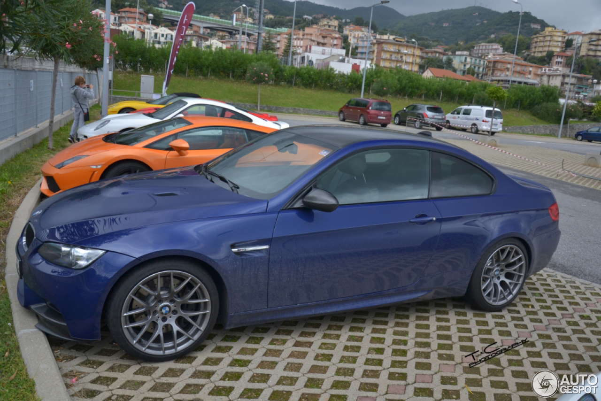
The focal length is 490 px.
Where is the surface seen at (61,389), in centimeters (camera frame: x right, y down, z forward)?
(-136, 108, 282)

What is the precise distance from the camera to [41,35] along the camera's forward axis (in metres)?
8.21

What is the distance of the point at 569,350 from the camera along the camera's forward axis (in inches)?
156

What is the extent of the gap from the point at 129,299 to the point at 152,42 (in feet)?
145

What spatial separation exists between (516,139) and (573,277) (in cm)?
3033

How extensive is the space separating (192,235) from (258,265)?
50cm

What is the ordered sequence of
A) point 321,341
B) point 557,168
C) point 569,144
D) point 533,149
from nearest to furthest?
point 321,341, point 557,168, point 533,149, point 569,144

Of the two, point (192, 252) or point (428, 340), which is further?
point (428, 340)

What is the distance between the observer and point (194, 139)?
752cm

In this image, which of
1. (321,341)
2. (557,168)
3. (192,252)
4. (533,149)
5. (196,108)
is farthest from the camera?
(533,149)

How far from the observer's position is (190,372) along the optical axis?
327cm

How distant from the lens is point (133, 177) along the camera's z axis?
4.35m

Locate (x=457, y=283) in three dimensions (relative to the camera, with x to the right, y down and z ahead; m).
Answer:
(1.37, 0.72, 4.32)

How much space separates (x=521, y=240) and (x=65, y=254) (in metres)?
3.81

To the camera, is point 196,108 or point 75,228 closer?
point 75,228

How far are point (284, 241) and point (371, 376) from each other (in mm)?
1100

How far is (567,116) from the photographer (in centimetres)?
5519

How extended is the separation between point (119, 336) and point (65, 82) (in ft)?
59.1

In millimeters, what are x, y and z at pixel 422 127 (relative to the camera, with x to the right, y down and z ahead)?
(8040, -4849, 32625)

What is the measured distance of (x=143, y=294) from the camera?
324 centimetres

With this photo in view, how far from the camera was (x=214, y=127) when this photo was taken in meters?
7.71

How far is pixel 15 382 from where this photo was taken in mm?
2871

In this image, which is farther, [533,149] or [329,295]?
[533,149]
